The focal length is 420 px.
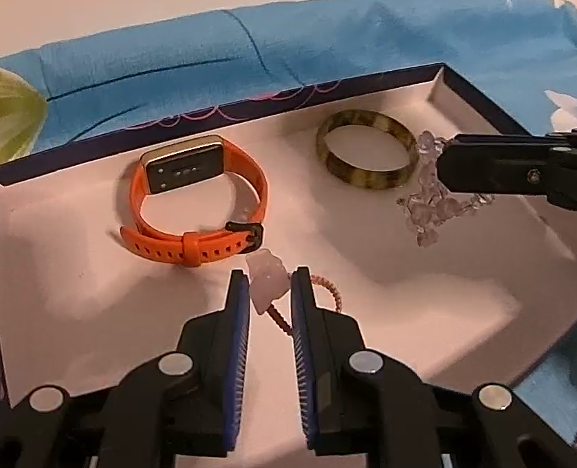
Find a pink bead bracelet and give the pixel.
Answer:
(267,288)

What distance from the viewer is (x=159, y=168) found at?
0.20 metres

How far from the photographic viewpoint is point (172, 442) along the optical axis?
7.0cm

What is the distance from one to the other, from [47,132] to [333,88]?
0.620 feet

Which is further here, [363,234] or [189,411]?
[363,234]

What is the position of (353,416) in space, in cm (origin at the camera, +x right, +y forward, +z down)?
(1.3, 7.5, 3.5)

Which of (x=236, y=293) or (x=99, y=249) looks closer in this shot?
(x=236, y=293)

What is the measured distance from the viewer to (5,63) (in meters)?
0.21

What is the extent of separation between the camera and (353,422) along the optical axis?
0.07 meters

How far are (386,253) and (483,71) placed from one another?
225 mm

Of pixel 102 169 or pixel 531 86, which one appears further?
pixel 531 86

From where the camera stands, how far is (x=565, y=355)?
16.9cm

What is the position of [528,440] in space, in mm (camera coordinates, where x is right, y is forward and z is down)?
(42, 60, 38)

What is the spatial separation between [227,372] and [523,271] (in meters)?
0.18

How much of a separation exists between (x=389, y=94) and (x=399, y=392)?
22.9 cm

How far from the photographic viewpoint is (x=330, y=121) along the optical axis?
0.25 m

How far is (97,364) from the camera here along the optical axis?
15.2 cm

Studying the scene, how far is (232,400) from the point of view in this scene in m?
0.08
